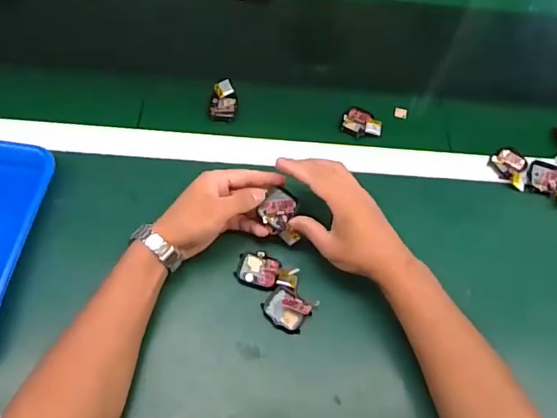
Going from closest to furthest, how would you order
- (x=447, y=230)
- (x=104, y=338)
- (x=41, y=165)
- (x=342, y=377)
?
(x=104, y=338) → (x=342, y=377) → (x=41, y=165) → (x=447, y=230)

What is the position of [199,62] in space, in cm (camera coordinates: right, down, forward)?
(-13.6, -25.3, 82.2)

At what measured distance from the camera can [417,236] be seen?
59.7cm

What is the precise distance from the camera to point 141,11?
77.4cm

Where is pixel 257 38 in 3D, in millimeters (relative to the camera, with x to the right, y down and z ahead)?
(-37, -296, 827)

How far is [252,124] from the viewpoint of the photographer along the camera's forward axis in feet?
2.045

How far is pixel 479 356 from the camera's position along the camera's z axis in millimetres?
427

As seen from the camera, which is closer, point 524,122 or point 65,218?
point 65,218

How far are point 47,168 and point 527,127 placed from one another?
0.609 m

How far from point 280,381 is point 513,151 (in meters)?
0.404

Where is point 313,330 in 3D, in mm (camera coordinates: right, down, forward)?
(36, 125, 490)

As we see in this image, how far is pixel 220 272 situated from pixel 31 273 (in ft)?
0.674

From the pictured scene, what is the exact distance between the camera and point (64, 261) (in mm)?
535

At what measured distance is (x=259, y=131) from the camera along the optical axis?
24.67 inches

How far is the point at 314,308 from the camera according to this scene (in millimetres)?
498

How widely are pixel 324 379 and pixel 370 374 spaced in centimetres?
4.7

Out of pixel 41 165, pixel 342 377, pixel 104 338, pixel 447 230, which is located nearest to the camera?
pixel 104 338

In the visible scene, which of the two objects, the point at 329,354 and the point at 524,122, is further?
the point at 524,122

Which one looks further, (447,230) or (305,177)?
(447,230)

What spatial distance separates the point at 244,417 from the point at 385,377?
144mm

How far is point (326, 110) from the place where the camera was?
0.625 m

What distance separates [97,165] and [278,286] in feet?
0.829

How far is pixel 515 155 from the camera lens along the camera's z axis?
1.963ft
